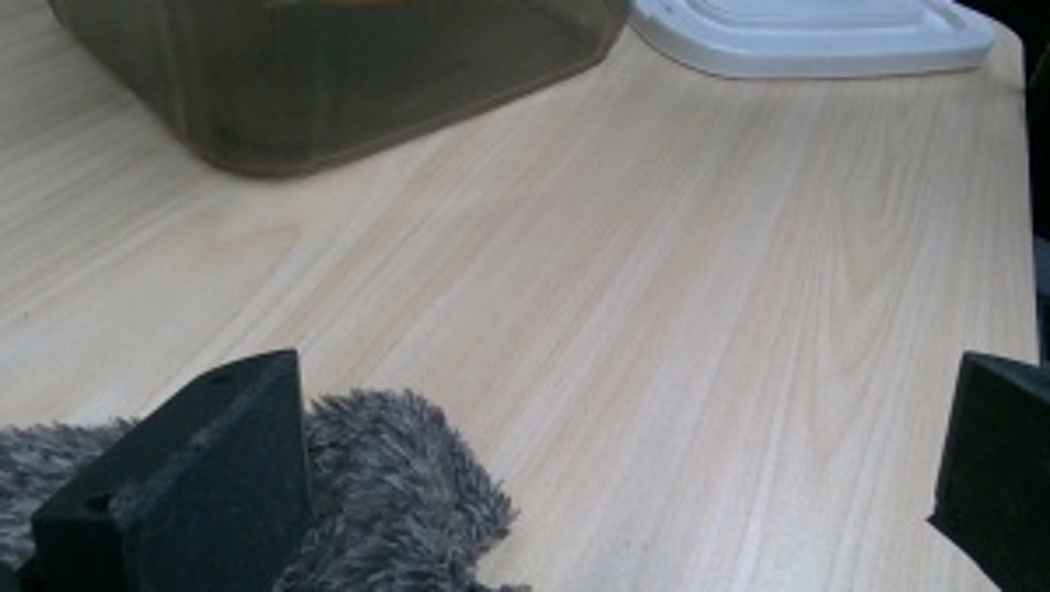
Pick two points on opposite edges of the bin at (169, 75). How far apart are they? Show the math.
Physical size: about 19.3 cm
Opposite edges: (85, 45), (610, 45)
Apparent size = 610 - 85 = 525 px
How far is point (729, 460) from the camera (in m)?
0.208
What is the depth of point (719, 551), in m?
0.189
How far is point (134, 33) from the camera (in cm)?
22.1
